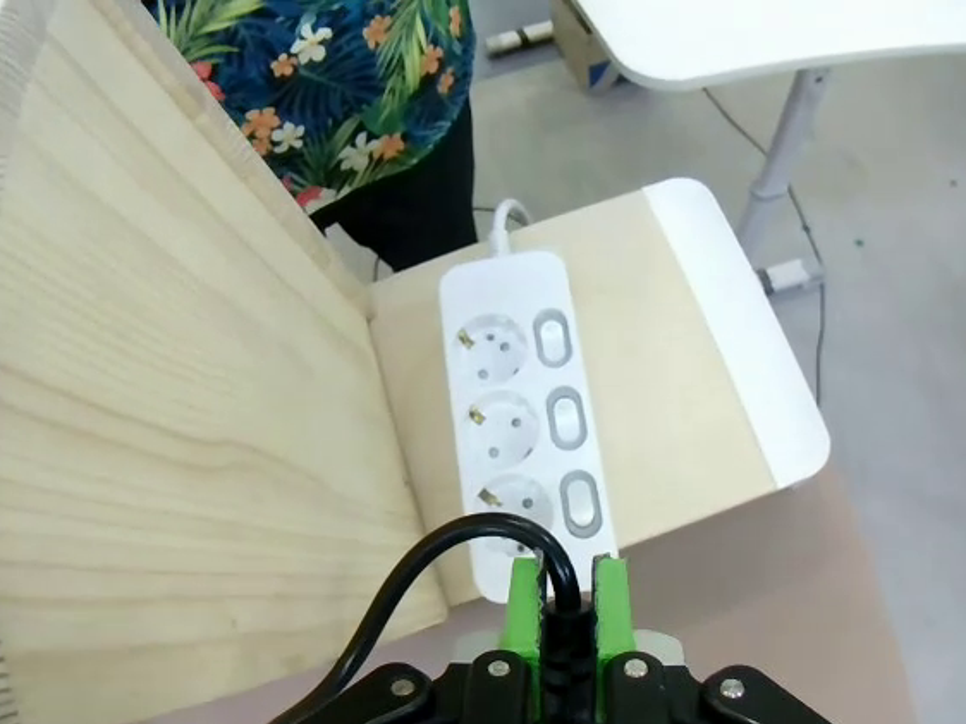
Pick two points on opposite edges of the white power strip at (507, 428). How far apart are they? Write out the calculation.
Physical size ≈ 7.0 cm
Opposite edges: (455, 437), (592, 414)
Size in the image = sqrt((592 - 455)^2 + (437 - 414)^2) = 139 px
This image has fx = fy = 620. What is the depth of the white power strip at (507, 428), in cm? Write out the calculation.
Depth = focal length * physical size / size in the image = 620 * 7.0 / 139 = 31.2 cm
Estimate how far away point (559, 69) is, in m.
1.598
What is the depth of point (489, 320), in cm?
32.1
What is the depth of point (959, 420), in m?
1.241
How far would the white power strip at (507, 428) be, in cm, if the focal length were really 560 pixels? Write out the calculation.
Depth = focal length * physical size / size in the image = 560 * 7.0 / 139 = 28.2 cm
